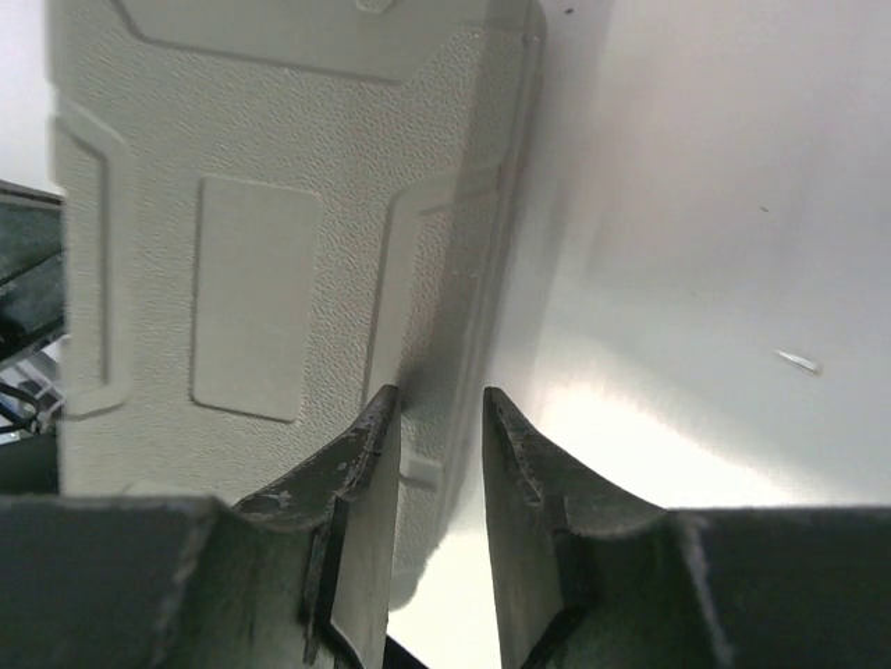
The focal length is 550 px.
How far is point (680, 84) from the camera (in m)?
0.149
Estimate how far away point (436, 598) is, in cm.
22.8
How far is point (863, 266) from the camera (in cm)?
13.2
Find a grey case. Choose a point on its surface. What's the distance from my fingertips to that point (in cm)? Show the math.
Where the fingertips would meet: pixel (442, 395), depth ~ 14.9 cm
Grey case: pixel (286, 173), depth ~ 14.8 cm
Forward = object depth - fingertip depth = 14.8 - 14.9 = -0.1 cm
Right of the fingertips ~ -4.3 cm
Down from the fingertips ~ -6.1 cm
Distance = sqrt(forward**2 + right**2 + down**2) = sqrt((-0.1)**2 + (-4.3)**2 + (-6.1)**2) = 7.5 cm
